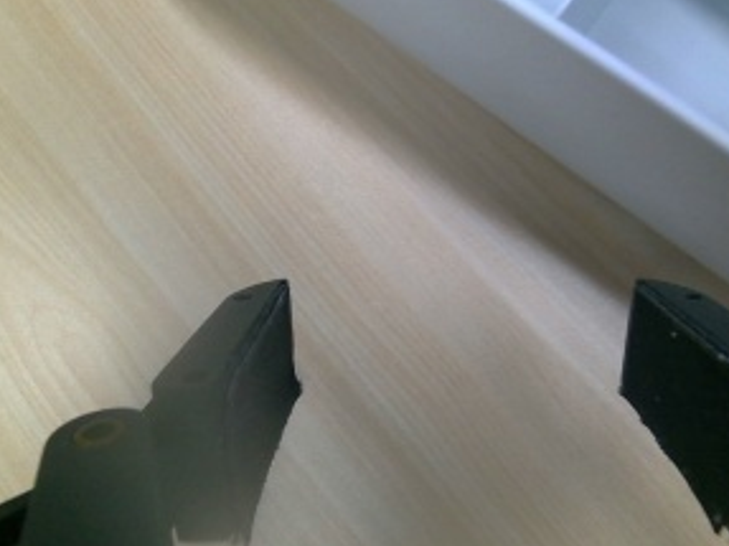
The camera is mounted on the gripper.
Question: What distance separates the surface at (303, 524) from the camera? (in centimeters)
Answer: 17.4 cm.

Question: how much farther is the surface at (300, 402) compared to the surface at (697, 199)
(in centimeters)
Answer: 5.6 cm.

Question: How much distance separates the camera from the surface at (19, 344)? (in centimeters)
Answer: 19.5 cm.

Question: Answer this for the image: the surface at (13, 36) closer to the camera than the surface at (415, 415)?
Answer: No.

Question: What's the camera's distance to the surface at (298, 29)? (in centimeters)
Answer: 18.2 cm.

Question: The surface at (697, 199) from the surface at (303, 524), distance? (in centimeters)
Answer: 14.5 cm.

